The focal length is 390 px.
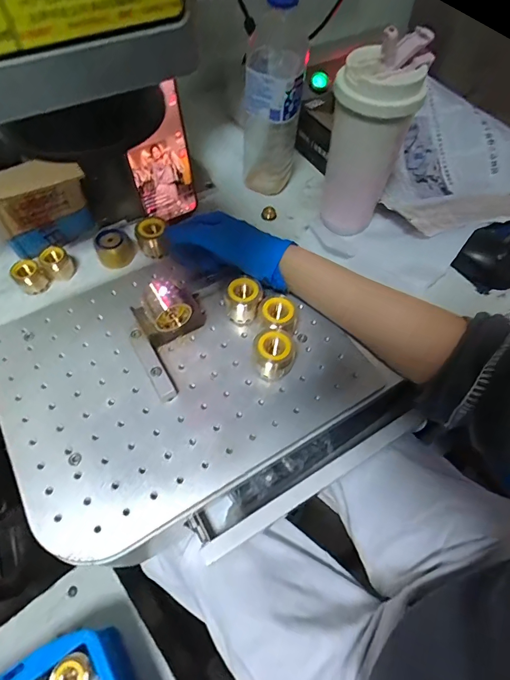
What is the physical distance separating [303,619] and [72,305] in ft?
1.411

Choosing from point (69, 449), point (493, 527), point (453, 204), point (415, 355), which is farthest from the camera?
point (453, 204)

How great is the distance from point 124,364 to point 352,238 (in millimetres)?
322

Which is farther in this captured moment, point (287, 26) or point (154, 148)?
point (154, 148)

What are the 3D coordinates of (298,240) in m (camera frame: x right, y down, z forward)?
(0.057, -0.129, 0.504)

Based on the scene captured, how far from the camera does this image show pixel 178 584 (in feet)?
1.613

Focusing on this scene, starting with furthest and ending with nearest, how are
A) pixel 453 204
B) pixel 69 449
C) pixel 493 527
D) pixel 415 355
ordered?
pixel 453 204
pixel 493 527
pixel 415 355
pixel 69 449

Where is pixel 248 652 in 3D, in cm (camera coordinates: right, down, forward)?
(-0.7, 32.9, 40.7)

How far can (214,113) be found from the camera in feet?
2.288

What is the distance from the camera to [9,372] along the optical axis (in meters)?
0.391

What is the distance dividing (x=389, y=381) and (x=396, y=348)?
3.6 centimetres

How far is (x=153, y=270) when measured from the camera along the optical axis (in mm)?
462

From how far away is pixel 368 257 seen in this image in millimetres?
478

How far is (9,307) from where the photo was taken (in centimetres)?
43.5

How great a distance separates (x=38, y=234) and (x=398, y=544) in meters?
0.572

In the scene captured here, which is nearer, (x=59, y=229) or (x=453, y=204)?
(x=59, y=229)

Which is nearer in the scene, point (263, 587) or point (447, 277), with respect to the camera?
point (263, 587)

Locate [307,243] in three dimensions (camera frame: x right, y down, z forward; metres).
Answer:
(0.068, -0.123, 0.495)

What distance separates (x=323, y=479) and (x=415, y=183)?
1.364 feet

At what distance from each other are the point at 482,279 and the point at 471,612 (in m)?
0.358

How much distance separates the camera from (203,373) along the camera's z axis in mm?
396

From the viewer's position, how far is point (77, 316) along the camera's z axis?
0.427 meters

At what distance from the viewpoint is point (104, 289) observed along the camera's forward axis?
0.450 metres
